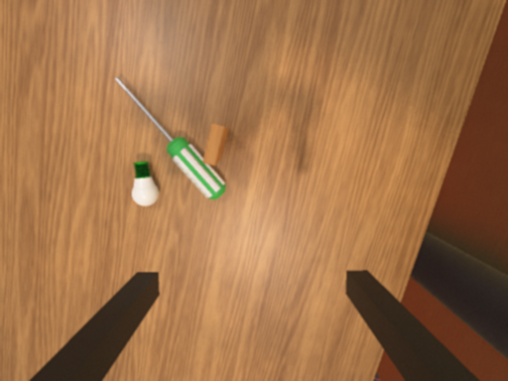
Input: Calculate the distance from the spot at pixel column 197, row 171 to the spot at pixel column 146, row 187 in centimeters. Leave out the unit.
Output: 4.1
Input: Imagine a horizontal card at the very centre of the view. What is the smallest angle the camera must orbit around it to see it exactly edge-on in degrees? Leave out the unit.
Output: 78
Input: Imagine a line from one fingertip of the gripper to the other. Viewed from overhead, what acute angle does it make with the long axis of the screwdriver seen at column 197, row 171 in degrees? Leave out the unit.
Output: 51
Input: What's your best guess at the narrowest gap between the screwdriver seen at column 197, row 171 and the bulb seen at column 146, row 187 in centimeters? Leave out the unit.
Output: 1.6
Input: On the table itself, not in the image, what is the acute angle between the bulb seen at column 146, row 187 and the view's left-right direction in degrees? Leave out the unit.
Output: 86
